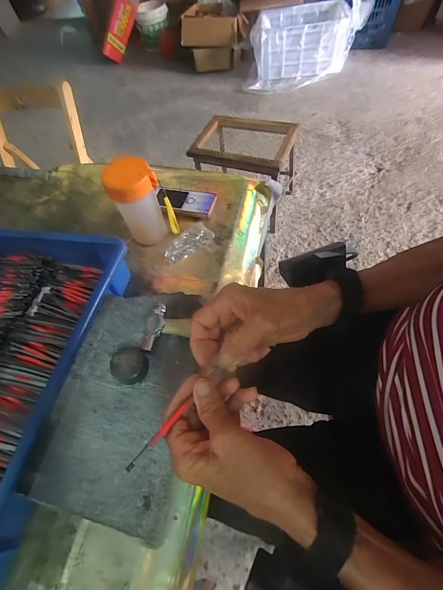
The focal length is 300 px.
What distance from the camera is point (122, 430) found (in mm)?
306

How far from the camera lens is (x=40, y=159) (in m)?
1.827

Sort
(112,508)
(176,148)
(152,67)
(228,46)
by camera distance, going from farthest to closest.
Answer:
(152,67) > (228,46) > (176,148) > (112,508)

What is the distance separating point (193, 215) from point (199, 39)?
6.440ft

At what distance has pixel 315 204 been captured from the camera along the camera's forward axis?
1254 millimetres

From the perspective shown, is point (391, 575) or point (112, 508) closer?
point (391, 575)

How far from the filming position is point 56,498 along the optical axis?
0.279 m

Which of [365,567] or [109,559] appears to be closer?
[365,567]

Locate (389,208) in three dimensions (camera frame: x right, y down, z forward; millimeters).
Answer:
(670, -348, 1189)

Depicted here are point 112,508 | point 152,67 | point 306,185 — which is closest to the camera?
point 112,508

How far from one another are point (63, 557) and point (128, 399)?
162 mm

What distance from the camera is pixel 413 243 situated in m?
1.103

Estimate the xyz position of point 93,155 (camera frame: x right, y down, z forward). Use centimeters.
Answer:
(-72.3, -79.0, 161.6)

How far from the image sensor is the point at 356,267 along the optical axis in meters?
1.079

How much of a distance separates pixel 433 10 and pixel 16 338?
2.806 meters

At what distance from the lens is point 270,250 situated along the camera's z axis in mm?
1160

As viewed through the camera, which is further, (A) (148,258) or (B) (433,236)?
(B) (433,236)

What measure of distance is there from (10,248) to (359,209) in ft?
3.948

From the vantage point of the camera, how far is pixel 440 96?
60.73 inches

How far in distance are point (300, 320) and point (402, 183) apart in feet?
4.293

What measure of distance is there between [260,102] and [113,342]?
6.070 feet

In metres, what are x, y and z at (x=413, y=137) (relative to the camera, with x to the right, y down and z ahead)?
(0.909, -0.751, 1.406)

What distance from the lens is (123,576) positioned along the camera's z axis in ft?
0.953
